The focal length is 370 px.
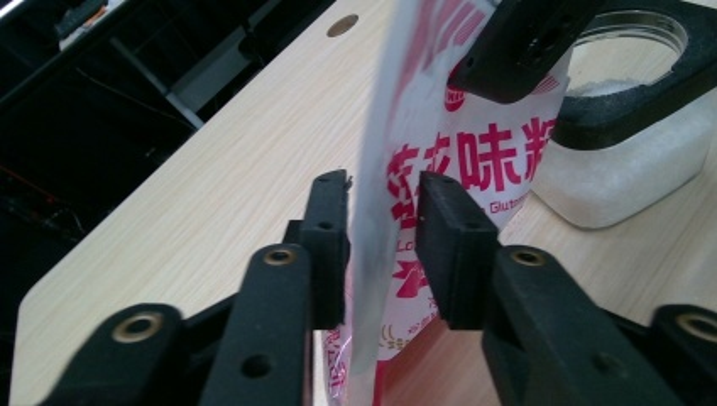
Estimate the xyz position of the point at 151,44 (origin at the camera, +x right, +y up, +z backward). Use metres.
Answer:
(-0.958, 0.733, -1.688)

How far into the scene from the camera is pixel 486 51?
105 millimetres

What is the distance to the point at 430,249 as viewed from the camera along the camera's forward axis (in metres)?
0.093

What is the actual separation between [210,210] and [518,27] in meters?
0.346

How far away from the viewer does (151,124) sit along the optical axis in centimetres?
168.0

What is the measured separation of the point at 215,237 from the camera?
1.138ft

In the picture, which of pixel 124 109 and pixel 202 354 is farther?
pixel 124 109

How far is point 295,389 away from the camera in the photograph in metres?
0.046

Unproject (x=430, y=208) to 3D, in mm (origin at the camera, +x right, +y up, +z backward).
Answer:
(18, -1, -94)

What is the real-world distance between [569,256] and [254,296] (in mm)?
184

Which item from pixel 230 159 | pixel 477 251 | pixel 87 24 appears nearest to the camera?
pixel 477 251

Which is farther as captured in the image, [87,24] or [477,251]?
[87,24]

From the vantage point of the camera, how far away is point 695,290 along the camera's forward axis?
0.527 ft

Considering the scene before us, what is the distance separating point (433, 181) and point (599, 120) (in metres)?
0.084

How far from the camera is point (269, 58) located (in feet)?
3.872

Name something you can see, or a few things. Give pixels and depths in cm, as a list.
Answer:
- packet [474,153]: 13.5 cm

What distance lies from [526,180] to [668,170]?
8.3cm

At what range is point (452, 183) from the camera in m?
0.099
